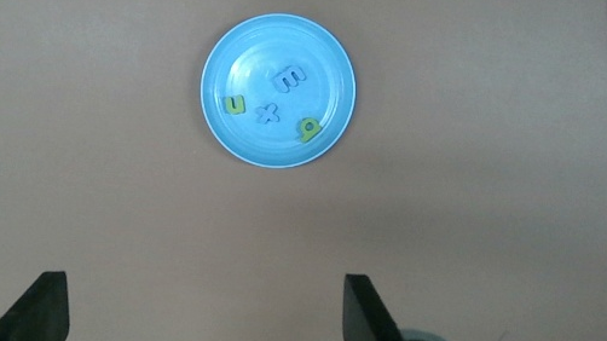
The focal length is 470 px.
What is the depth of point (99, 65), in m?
0.639
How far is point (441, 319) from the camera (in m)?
0.647
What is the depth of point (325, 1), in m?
0.619
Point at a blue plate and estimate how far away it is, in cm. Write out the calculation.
Position in the image: (277, 79)
Endpoints: (278, 13), (278, 167)
Apparent size = 167 - 13 = 154 px
Real size: about 19.9 cm
Depth = focal length * real size / apparent size = 470 * 19.9 / 154 = 60.7 cm
